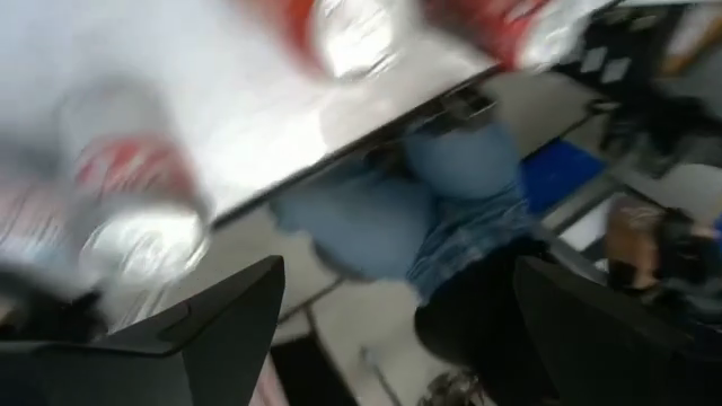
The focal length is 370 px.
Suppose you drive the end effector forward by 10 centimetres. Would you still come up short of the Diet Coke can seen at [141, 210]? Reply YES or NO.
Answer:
NO.
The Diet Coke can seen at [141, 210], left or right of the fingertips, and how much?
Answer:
Left 10.8 centimetres.
